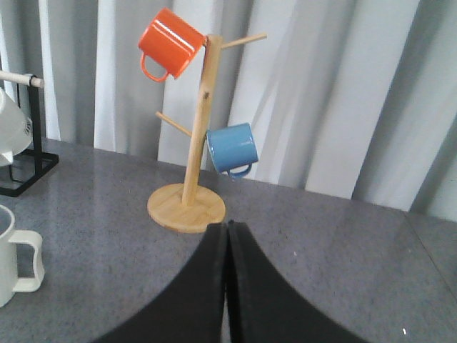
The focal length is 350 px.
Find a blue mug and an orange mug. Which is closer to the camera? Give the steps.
Blue mug: pixel (232, 148), depth ~ 51.8 cm
Orange mug: pixel (168, 44), depth ~ 45.3 cm
Compare the depths: 45.3 < 51.8
Answer: orange mug
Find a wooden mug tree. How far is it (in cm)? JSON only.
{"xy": [193, 143], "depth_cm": 53.4}
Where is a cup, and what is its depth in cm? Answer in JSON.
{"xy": [11, 254], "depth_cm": 36.2}
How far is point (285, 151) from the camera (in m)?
0.684
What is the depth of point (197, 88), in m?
0.663
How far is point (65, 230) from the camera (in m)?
0.499
